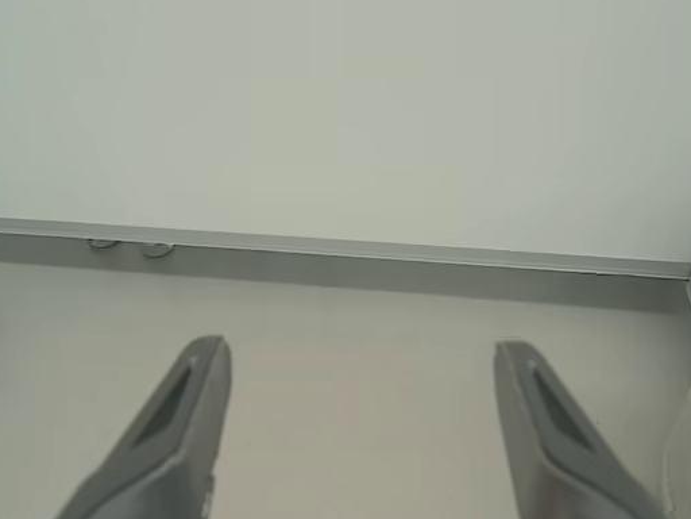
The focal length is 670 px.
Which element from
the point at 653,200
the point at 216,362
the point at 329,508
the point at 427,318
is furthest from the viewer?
the point at 427,318

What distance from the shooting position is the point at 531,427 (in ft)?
0.28

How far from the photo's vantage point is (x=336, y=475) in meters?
0.56

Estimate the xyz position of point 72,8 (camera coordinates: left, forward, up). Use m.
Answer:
(0.237, 0.603, 0.216)

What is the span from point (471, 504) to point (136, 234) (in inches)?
18.13

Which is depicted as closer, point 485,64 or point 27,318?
point 485,64

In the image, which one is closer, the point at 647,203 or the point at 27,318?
the point at 647,203

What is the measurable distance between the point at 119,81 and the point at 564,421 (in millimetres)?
628

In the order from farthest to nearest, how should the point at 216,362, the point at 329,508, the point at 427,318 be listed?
1. the point at 427,318
2. the point at 329,508
3. the point at 216,362

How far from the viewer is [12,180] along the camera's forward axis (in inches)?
28.72

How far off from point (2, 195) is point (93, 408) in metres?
0.27

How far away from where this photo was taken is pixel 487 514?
0.53 meters

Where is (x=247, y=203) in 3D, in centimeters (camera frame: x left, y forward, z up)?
(10.1, 69.6, 5.7)

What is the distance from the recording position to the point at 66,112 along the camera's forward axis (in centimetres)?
66.8

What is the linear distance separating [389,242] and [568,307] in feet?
0.70

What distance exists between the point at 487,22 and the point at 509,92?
61mm

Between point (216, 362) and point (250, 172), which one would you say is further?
point (250, 172)

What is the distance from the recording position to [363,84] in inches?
23.64

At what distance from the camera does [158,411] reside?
0.09m

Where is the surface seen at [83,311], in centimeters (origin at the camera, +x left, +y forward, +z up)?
(30.2, 75.7, -5.9)

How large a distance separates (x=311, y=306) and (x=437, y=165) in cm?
21.7

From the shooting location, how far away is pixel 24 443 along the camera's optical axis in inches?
23.93

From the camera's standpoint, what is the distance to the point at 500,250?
26.76 inches
